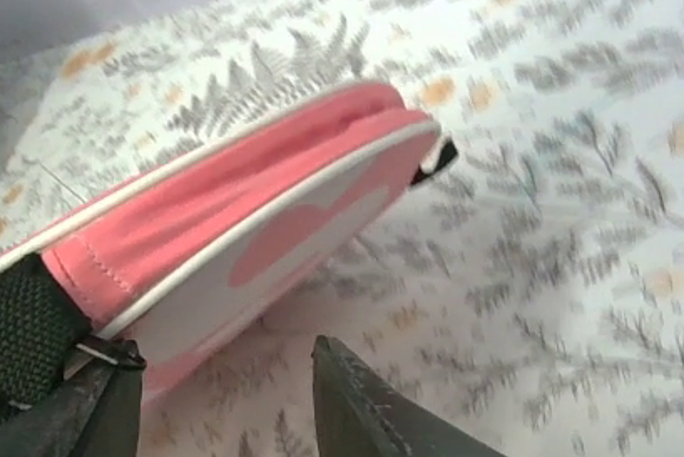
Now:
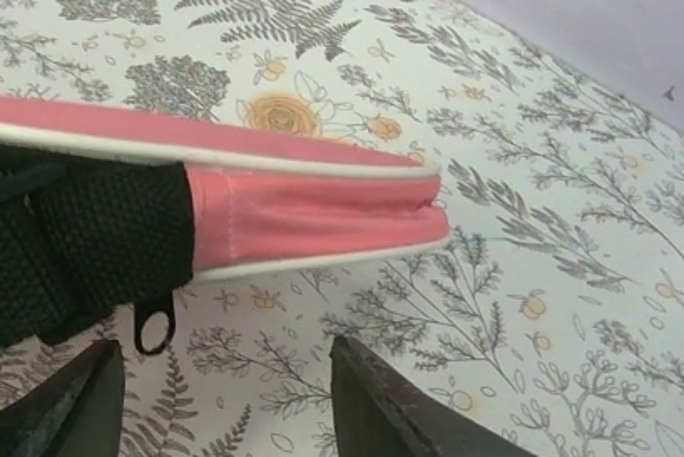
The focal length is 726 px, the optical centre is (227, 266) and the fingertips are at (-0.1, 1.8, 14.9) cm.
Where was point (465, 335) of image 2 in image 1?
[624, 214]
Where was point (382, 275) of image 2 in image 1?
[503, 218]
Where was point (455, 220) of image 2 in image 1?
[549, 116]
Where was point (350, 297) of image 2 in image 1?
[484, 260]
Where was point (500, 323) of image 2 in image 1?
[657, 178]
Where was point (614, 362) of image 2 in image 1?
out of view
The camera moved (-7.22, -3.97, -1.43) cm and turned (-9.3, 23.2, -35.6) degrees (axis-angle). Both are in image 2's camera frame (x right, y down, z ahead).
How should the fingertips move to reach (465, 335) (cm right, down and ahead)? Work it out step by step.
Same point in image 1: (624, 214)
Lens distortion: small
Without the rotation = (624, 214) rotated by (9.3, -23.2, 35.6) degrees = (308, 244)
Parallax in x = 308 - 465 = -157 px
Pixels from centre = 308 - 227 = 81 px
Depth = (focal length · move right - pixels from centre · move ahead) / parallax = (726 · (-7.22) - 81 · (-1.43)) / (-157) = (-5241.72 - (-115.83)) / (-157) = -5125.89 / (-157) = 32.6 cm
Right of the camera = (x - centre x) · depth / focal length = (465 - 227) · 32.6 / 726 = 10.7 cm
Down from the camera = (y - centre y) · depth / focal length = (335 - 266) · 32.6 / 726 = 3.1 cm
Offset = (right, down, depth) - fingertips = (10.7, 3.1, 32.6) - (-0.1, 1.8, 14.9) = (10.8, 1.3, 17.7) cm
Between the fingers? no
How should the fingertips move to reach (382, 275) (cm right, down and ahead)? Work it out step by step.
Same point in image 1: (503, 218)
Lens distortion: small
Without the rotation = (503, 218) rotated by (9.3, -23.2, 35.6) degrees = (228, 186)
Parallax in x = 228 - 382 = -154 px
Pixels from centre = 228 - 227 = 1 px
Depth = (focal length · move right - pixels from centre · move ahead) / parallax = (726 · (-7.22) - 1 · (-1.43)) / (-154) = (-5241.72 - (-1.43)) / (-154) = -5240.29 / (-154) = 34.0 cm
Right of the camera = (x - centre x) · depth / focal length = (382 - 227) · 34.0 / 726 = 7.3 cm
Down from the camera = (y - centre y) · depth / focal length = (275 - 266) · 34.0 / 726 = 0.4 cm
Offset = (right, down, depth) - fingertips = (7.3, 0.4, 34.0) - (-0.1, 1.8, 14.9) = (7.4, -1.4, 19.1) cm
Between the fingers? no
